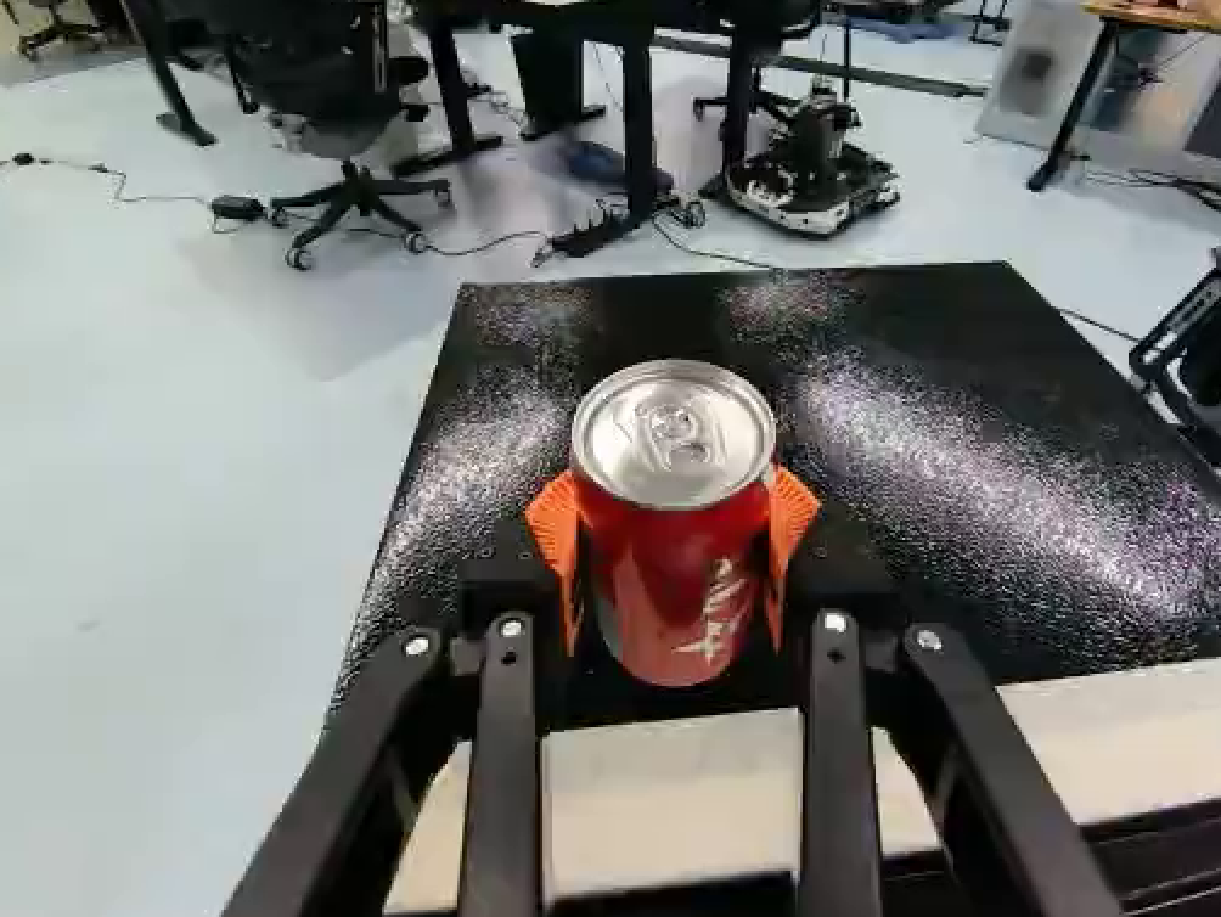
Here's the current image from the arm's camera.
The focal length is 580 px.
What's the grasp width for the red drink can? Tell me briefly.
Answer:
roughly 5 cm
